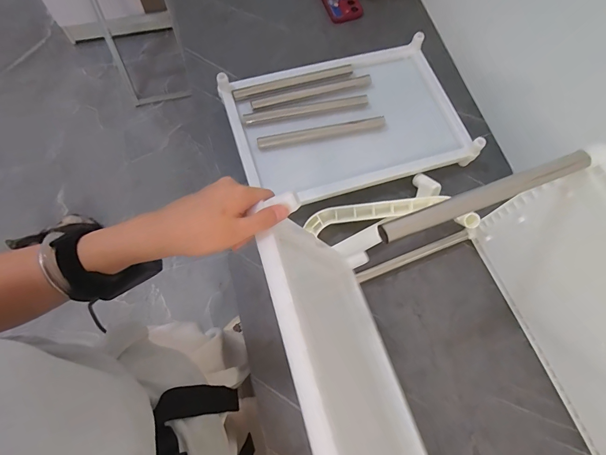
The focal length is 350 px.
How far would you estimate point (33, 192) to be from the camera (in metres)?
1.476

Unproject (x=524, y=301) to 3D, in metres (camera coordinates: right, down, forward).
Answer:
(0.377, 0.125, 0.599)

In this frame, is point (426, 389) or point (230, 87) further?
point (230, 87)

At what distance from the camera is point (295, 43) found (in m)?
0.823

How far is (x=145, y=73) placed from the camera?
1.605 m

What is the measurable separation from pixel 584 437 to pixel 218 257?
3.677 feet

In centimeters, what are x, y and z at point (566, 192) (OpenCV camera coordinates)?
(32.7, -4.3, 43.6)

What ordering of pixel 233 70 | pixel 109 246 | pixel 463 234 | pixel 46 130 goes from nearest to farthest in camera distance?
1. pixel 109 246
2. pixel 463 234
3. pixel 233 70
4. pixel 46 130

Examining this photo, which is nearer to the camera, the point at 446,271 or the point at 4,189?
the point at 446,271

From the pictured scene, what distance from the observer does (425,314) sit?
24.49 inches

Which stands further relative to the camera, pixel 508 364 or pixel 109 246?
pixel 508 364

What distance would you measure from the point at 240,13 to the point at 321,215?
541 millimetres

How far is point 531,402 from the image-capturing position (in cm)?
58.6

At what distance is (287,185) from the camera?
2.336ft

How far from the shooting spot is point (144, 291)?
1.286 metres

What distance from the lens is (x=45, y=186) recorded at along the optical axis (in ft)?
4.855

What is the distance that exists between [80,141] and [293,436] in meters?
1.473

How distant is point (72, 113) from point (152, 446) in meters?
1.636

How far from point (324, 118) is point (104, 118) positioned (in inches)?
48.64

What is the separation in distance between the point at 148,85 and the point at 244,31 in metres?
0.942

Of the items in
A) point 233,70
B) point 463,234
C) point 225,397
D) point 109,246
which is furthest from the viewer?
point 233,70

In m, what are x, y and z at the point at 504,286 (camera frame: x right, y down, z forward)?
(0.356, 0.104, 0.623)

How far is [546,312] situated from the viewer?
1.862 ft
